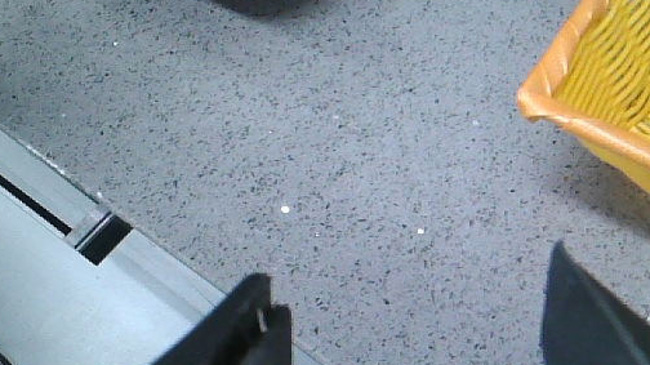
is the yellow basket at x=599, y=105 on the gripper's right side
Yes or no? Yes.
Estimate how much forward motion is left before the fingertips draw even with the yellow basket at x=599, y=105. Approx. 18.2 centimetres.
